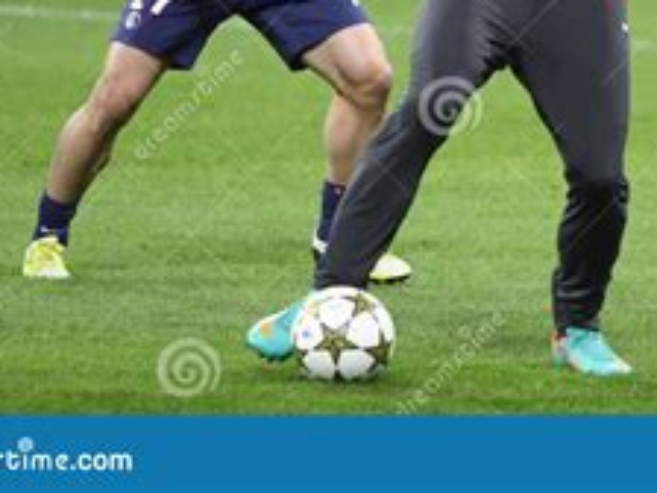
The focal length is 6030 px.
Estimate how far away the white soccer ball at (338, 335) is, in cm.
1628.1
